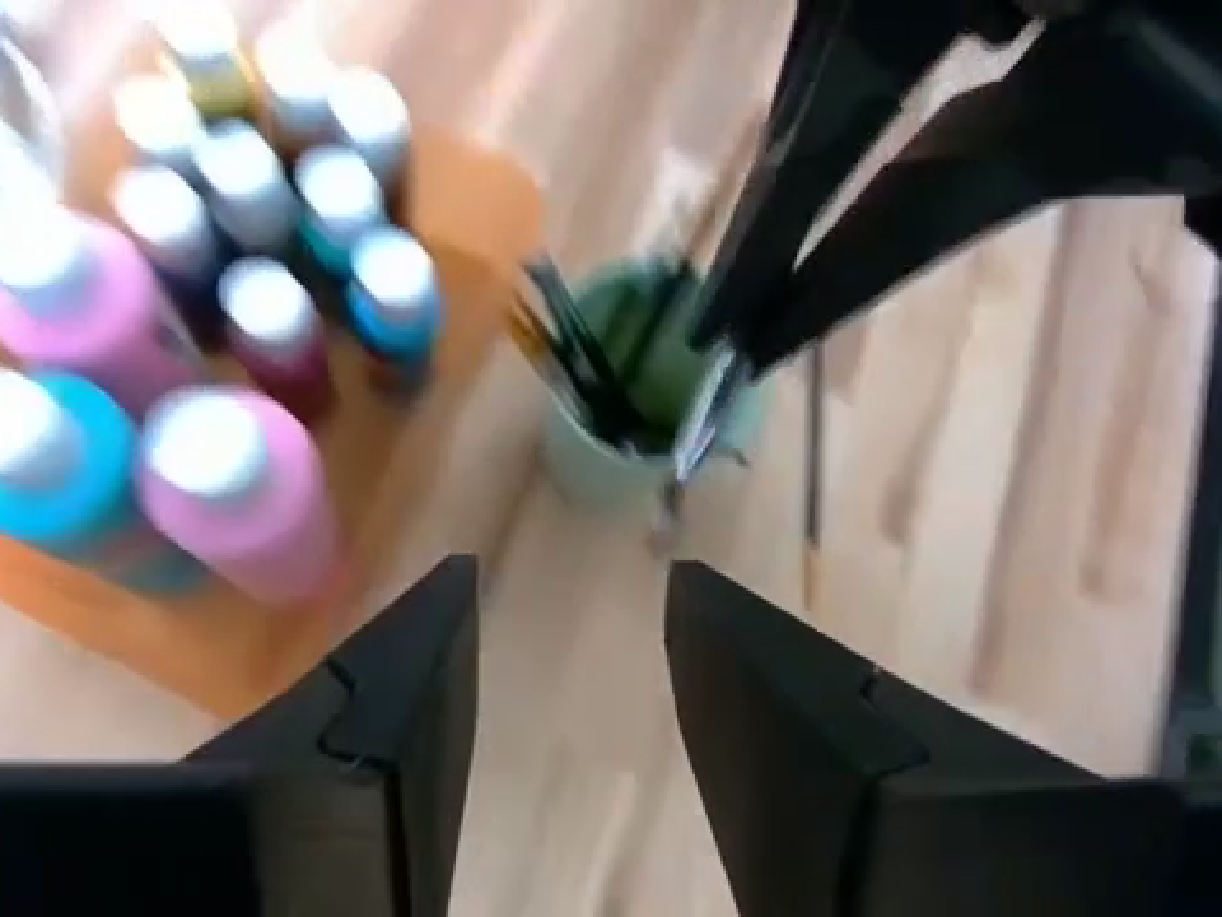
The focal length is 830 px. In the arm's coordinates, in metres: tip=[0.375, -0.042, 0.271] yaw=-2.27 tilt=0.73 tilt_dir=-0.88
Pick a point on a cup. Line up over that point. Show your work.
Cup: pixel (607, 480)
Spot straight below the gripper: (423, 733)
Error right in the picture ≈ 0.067 m
Error up in the picture ≈ 0.096 m
Picture right, in the arm's axes = (cos(yaw), sin(yaw)) = (cos(-2.27), sin(-2.27)) = (-0.644, -0.765)
Picture up, in the arm's axes = (-sin(yaw), cos(yaw)) = (0.765, -0.644)
Move = error right * picture right + error up * picture up = 0.067 * (-0.644, -0.765) + 0.096 * (0.765, -0.644) = (0.030, -0.113) m
Target = tip + move = (0.375, -0.042) + (0.030, -0.113) = (0.405, -0.155) m
Distance to move = sqrt(0.030^2 + (-0.113)^2) = 0.117 m
Lined up already (within 0.02 m)? 0.117 >= 0.02, so no
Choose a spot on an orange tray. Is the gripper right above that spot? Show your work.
Orange tray: pixel (222, 648)
Spot straight below the gripper: (423, 733)
Error right in the picture ≈ -0.089 m
Error up in the picture ≈ 0.035 m
Picture right, in the arm's axes = (cos(yaw), sin(yaw)) = (cos(-2.27), sin(-2.27)) = (-0.644, -0.765)
Picture up, in the arm's axes = (-sin(yaw), cos(yaw)) = (0.765, -0.644)
Move = error right * picture right + error up * picture up = -0.089 * (-0.644, -0.765) + 0.035 * (0.765, -0.644) = (0.084, 0.046) m
Target = tip + move = (0.375, -0.042) + (0.084, 0.046) = (0.459, 0.004) m
Distance to move = sqrt(0.084^2 + 0.046^2) = 0.096 m
Lined up (within 0.02 m)? 0.096 >= 0.02, so no
